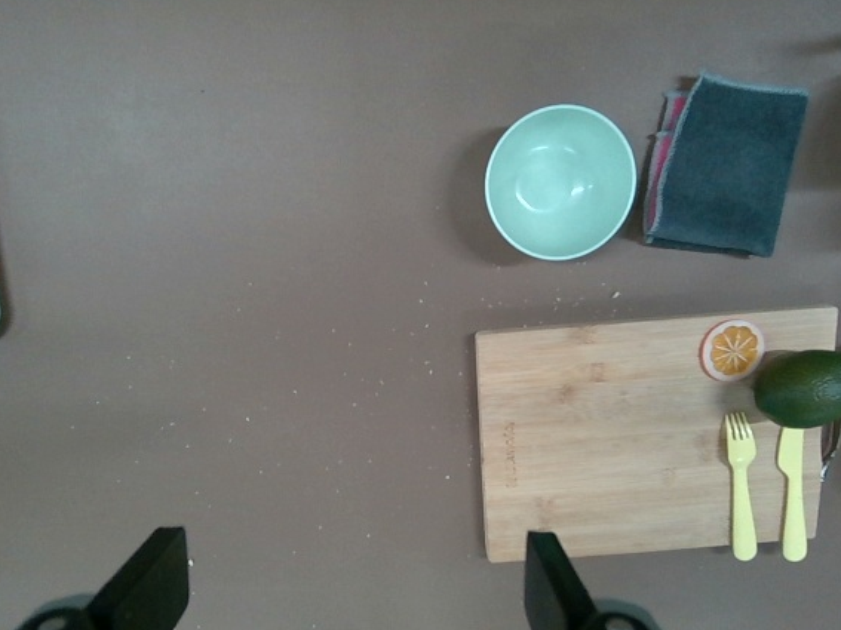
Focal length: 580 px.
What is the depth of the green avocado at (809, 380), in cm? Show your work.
Actual size ≈ 6.6 cm
Opposite edges: (809, 350), (809, 427)
Size in the image = 427 − 350 = 77 px
Distance = focal length × actual size ÷ size in the image = 580 × 6.6 ÷ 77 = 49.7 cm
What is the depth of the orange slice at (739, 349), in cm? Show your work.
Actual size ≈ 5.7 cm
Opposite edges: (702, 349), (764, 349)
Size in the image = 764 − 702 = 62 px
Distance = focal length × actual size ÷ size in the image = 580 × 5.7 ÷ 62 = 53.3 cm
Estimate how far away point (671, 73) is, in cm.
48.3
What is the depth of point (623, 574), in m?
0.593
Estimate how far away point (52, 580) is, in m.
0.601
